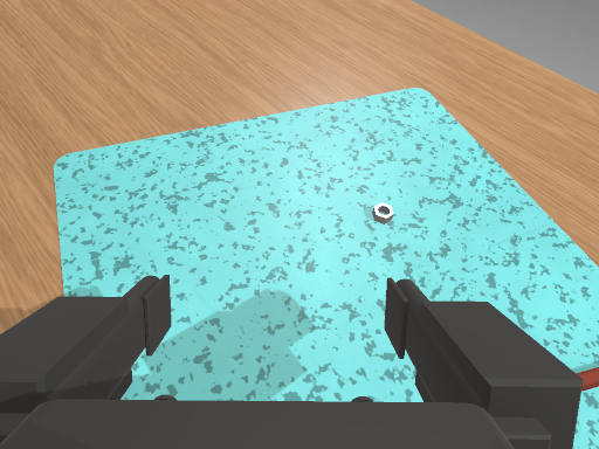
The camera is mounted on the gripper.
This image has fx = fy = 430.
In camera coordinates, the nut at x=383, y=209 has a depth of 0.23 m.
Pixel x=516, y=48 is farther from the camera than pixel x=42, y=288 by 1.54 m.
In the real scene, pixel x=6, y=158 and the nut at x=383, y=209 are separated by 0.21 m, point to point.
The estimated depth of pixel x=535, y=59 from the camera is 1.69 m.
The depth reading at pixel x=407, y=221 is 0.23 m.
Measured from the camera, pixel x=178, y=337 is 0.18 m away.
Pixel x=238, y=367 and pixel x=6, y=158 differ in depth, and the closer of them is pixel x=238, y=367.
